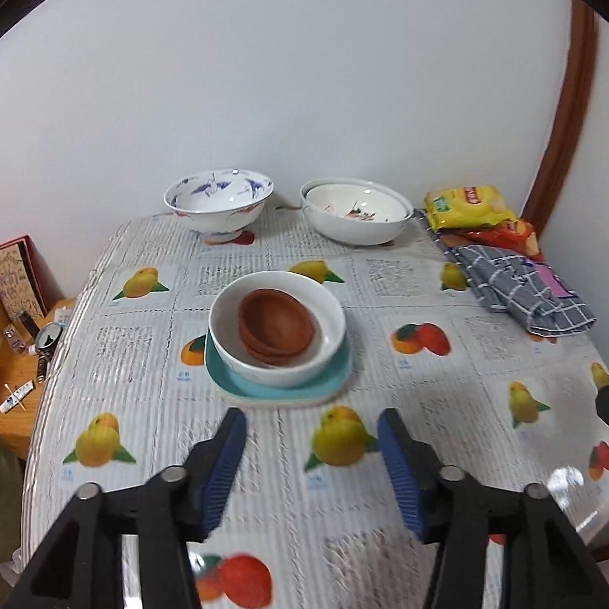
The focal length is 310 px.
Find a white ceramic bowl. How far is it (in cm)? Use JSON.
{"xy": [218, 202], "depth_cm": 50.3}
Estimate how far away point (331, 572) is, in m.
0.194
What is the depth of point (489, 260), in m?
0.455
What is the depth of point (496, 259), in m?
0.453
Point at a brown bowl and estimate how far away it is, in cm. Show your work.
Pixel: (276, 330)
Endpoints: (244, 297), (300, 353)
Size in the image = √((300 - 244)² + (353 - 297)²) = 79 px
Physical size ≈ 7.2 cm
Depth = focal length × physical size / size in the image = 310 × 7.2 / 79 = 28.3 cm
